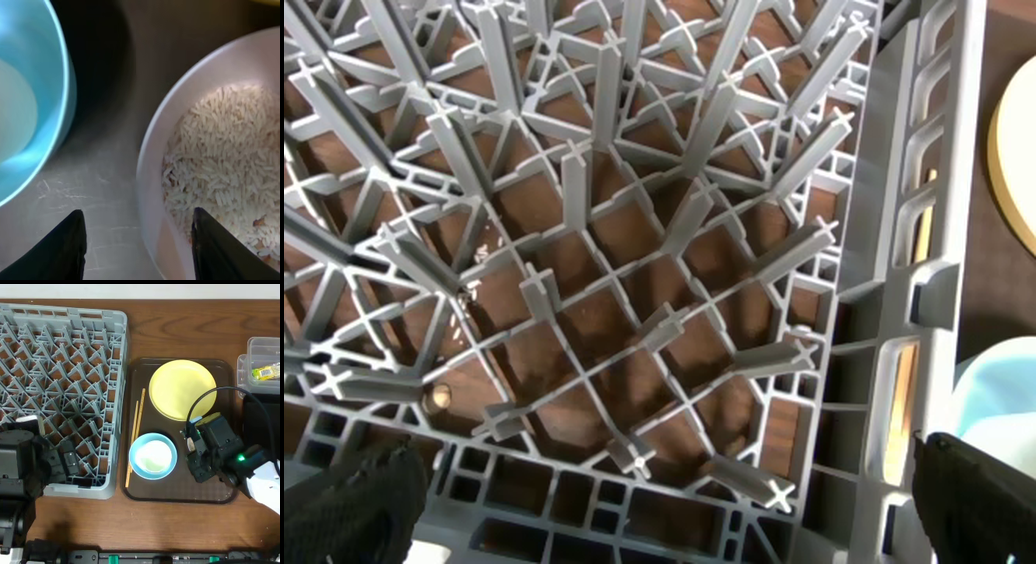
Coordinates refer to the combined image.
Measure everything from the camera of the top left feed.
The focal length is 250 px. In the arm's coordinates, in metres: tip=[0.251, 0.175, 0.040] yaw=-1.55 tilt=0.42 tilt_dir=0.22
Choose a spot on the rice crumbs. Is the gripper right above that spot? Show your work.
Rice crumbs: at (253, 171)
Spot straight below the gripper: (142, 197)
Offset right in the image ≈ 0.058 m
Offset up in the image ≈ 0.018 m
Image right, in the arm's axes = (cos(yaw), sin(yaw)) = (cos(-1.55), sin(-1.55)) = (0.021, -1.000)
Image up, in the arm's axes = (-sin(yaw), cos(yaw)) = (1.000, 0.021)
Move = offset right × image right + offset up × image up = 0.058 × (0.021, -1.000) + 0.018 × (1.000, 0.021) = (0.019, -0.058) m
Target = tip + move = (0.251, 0.175) + (0.019, -0.058) = (0.270, 0.117) m
Distance to move = √(0.019² + (-0.058)²) = 0.061 m
Lined up (within 0.02 m)? 0.061 ≥ 0.02, so no
